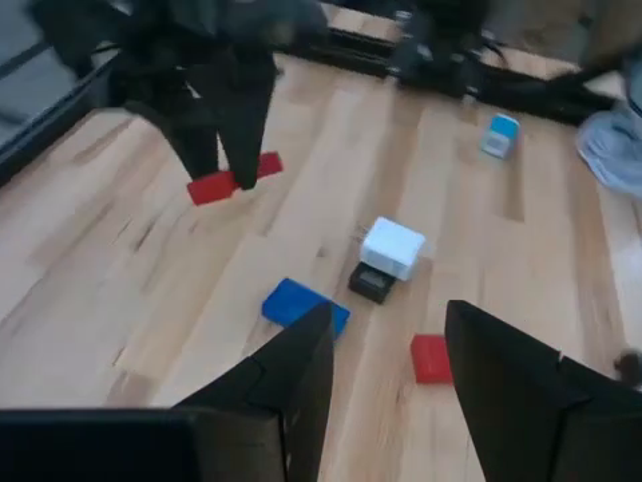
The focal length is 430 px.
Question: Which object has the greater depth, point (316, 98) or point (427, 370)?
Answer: Point (316, 98)

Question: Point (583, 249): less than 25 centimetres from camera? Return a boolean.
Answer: False

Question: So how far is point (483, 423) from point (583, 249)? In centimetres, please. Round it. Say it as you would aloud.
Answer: Forty-two centimetres

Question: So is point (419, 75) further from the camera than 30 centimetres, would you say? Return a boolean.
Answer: True

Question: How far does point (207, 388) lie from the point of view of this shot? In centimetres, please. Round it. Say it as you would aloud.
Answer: Six centimetres

